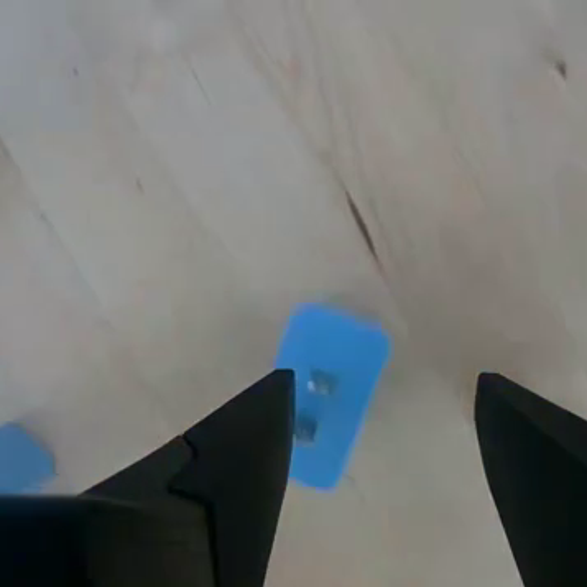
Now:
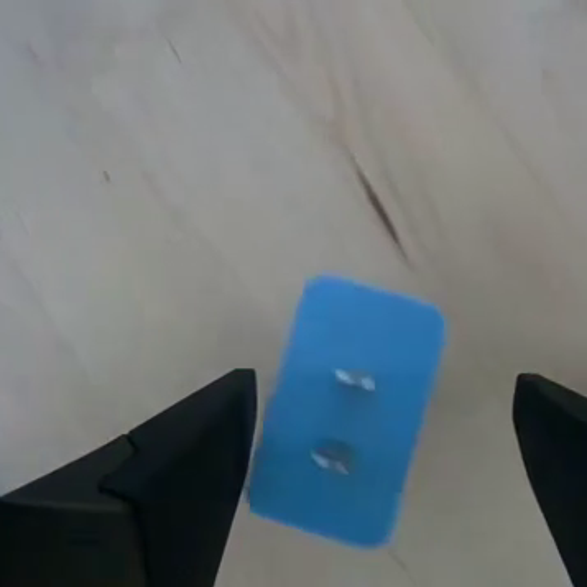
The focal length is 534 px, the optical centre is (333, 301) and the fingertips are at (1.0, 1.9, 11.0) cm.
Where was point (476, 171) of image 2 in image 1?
[441, 196]
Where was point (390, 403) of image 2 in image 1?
[347, 396]
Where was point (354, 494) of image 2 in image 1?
[317, 455]
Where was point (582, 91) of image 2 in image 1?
[535, 133]
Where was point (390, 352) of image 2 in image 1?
[351, 359]
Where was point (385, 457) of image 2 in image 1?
[339, 431]
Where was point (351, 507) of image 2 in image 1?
[314, 464]
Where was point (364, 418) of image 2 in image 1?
[327, 406]
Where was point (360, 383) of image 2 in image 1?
[320, 392]
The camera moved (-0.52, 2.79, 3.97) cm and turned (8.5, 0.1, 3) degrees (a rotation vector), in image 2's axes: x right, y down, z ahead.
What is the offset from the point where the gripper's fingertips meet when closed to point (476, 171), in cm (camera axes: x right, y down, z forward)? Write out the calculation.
Same point in image 1: (441, 196)
Lens distortion: small
Without the rotation = (441, 196) rotated by (-8.5, -0.1, -3) degrees = (435, 271)
Parallax in y = 271 − 171 = 100 px
Pixels from centre = 271 − 301 = -30 px
Depth = (focal length × move down − pixels from centre × move ahead) / parallax = (534 × 2.79 − (-30) × 3.97) / 100 = (1489.86 − (-119.1)) / 100 = 1608.96 / 100 = 16.1 cm
Right of the camera = (x − centre x) × depth / focal length = (476 − 333) × 16.1 / 534 = 4.3 cm
Down from the camera = (y − centre y) × depth / focal length = (171 − 301) × 16.1 / 534 = -3.9 cm
Offset = (right, down, depth) − fingertips = (4.3, -3.9, 16.1) − (1.0, 1.9, 11.0) = (3.3, -5.8, 5.1) cm
Would the fingertips close on that exact spot? no
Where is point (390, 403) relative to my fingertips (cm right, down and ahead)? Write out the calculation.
Same point in image 1: (347, 396)
Lens distortion: small
Without the rotation = (347, 396) rotated by (-8.5, -0.1, -3) degrees = (354, 480)
Parallax in y = 480 − 403 = 77 px
Pixels from centre = 480 − 301 = 179 px
Depth = (focal length × move down − pixels from centre × move ahead) / parallax = (534 × 2.79 − 179 × 3.97) / 77 = (1489.86 − 710.63) / 77 = 779.23 / 77 = 10.1 cm
Right of the camera = (x − centre x) × depth / focal length = (390 − 333) × 10.1 / 534 = 1.1 cm
Down from the camera = (y − centre y) × depth / focal length = (403 − 301) × 10.1 / 534 = 1.9 cm
Offset = (right, down, depth) − fingertips = (1.1, 1.9, 10.1) − (1.0, 1.9, 11.0) = (0.1, 0.0, -0.9) cm
Would the fingertips close on that exact spot? yes
